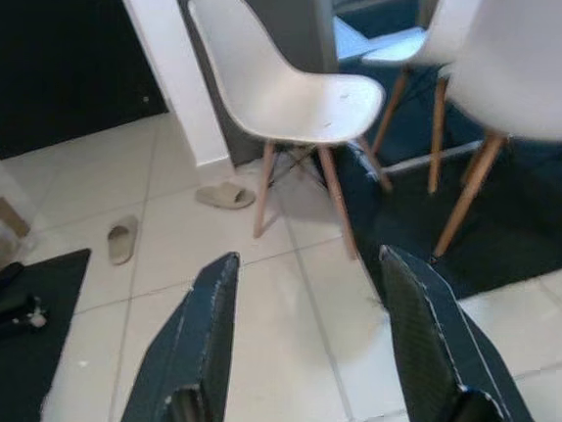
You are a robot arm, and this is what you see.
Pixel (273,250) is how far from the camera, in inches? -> Close to 47.7 in.
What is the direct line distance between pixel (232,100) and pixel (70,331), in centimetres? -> 80.3 cm or so.
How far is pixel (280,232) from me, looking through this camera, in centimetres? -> Close to 126.7 cm.
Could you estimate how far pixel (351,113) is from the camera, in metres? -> 1.015 m.
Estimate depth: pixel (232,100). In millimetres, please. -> Pixel (232,100) sits about 1026 mm away.
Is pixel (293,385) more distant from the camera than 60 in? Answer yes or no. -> No.
